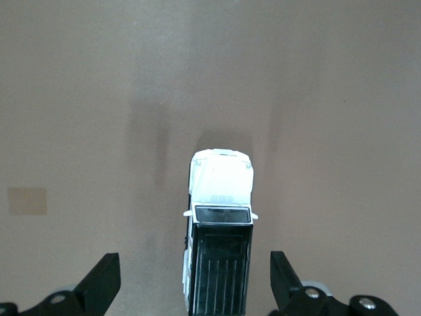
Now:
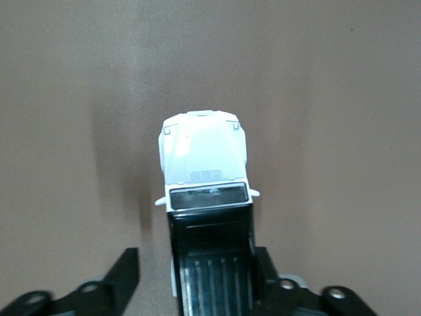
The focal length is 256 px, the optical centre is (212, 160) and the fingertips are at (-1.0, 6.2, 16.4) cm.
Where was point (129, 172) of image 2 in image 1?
[159, 184]
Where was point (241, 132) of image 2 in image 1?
[251, 170]
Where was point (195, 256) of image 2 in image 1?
[208, 256]
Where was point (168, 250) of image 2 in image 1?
[181, 247]
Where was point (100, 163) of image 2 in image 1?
[140, 174]
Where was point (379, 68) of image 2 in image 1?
[361, 133]
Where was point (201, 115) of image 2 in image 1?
[224, 154]
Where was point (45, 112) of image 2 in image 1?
[105, 129]
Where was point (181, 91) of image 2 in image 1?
[210, 129]
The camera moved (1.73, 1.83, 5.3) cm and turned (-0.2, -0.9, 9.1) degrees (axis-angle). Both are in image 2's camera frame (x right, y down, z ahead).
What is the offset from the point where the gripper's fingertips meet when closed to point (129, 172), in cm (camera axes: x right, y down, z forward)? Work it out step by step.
Match in image 1: (159, 184)
Lens distortion: small
Without the rotation = (159, 184) rotated by (0.2, 0.9, -9.1) degrees = (168, 191)
Parallax in x = 168 - 129 = 39 px
Pixels from centre = 168 - 212 = -44 px
Depth = (focal length × move right - pixels from centre × move ahead) / parallax = (256 × 1.73 - (-44) × 5.3) / 39 = (442.88 - (-233.2)) / 39 = 676.08 / 39 = 17.3 cm
Right of the camera = (x - centre x) × depth / focal length = (129 - 212) × 17.3 / 256 = -5.6 cm
Down from the camera = (y - centre y) × depth / focal length = (172 - 160) × 17.3 / 256 = 0.8 cm
Offset = (right, down, depth) - fingertips = (-5.6, 0.8, 17.3) - (-1.0, 6.2, 16.4) = (-4.6, -5.4, 0.9) cm
If I closed now, would that point be between the fingertips? no
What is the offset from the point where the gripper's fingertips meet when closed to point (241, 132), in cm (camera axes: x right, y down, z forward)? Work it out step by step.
Match in image 1: (251, 170)
Lens distortion: small
Without the rotation = (251, 170) rotated by (0.2, 0.9, -9.1) degrees = (256, 163)
Parallax in y = 163 - 132 = 31 px
Pixels from centre = 163 - 160 = 3 px
Depth = (focal length × move down - pixels from centre × move ahead) / parallax = (256 × 1.83 - 3 × 5.3) / 31 = (468.48 - 15.9) / 31 = 452.58 / 31 = 14.6 cm
Right of the camera = (x - centre x) × depth / focal length = (241 - 212) × 14.6 / 256 = 1.7 cm
Down from the camera = (y - centre y) × depth / focal length = (132 - 160) × 14.6 / 256 = -1.6 cm
Offset = (right, down, depth) - fingertips = (1.7, -1.6, 14.6) - (-1.0, 6.2, 16.4) = (2.7, -7.8, -1.8) cm
If I closed now, would that point be between the fingertips? no
